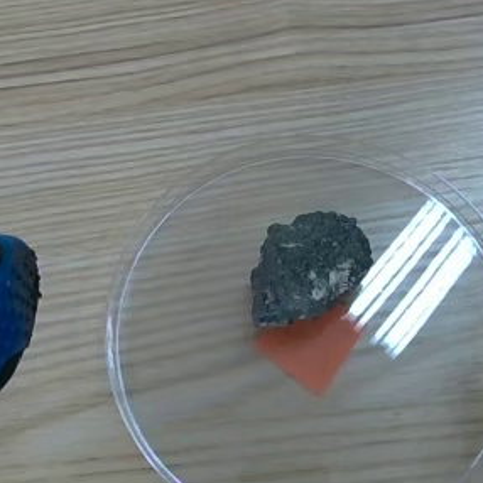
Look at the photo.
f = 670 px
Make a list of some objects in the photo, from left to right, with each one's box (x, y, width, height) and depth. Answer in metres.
- dark gray rock: [250, 211, 123, 117]; 0.155 m
- orange paper piece: [257, 306, 104, 91]; 0.157 m

